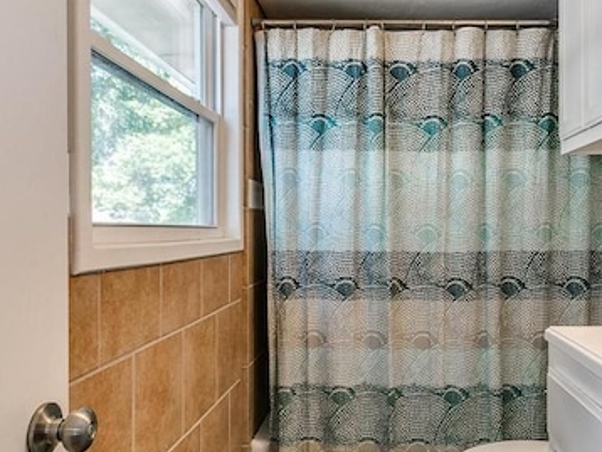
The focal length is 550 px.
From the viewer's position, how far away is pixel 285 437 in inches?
82.7

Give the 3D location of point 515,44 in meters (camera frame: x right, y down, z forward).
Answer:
(0.83, -0.70, 2.07)

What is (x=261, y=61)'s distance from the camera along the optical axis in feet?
7.11

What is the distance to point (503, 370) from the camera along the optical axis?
2070 mm

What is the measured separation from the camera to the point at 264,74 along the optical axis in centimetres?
217

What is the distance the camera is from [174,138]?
1.66 m

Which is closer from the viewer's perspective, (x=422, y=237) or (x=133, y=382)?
(x=133, y=382)

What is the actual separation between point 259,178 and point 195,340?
866mm

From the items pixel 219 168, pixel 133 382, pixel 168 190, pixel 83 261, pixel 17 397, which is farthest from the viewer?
pixel 219 168

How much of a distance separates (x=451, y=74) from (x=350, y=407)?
1.35 m

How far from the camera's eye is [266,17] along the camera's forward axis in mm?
2406

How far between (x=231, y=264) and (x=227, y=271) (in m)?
0.04

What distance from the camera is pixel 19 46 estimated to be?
628 millimetres

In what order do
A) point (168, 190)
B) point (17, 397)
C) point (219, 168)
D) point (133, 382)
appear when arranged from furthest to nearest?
point (219, 168) → point (168, 190) → point (133, 382) → point (17, 397)

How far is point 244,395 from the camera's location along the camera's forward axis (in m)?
2.10

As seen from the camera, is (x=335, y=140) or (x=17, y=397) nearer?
(x=17, y=397)

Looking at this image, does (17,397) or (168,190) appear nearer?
(17,397)

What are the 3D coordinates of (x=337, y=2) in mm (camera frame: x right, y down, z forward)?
(153, -886, 2220)

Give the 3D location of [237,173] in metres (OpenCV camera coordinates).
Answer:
(-0.22, -0.18, 2.00)

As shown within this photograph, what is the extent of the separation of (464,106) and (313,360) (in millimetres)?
1143

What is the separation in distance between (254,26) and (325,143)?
21.1 inches

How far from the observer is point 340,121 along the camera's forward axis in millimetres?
2120

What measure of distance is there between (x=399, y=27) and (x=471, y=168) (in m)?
0.67
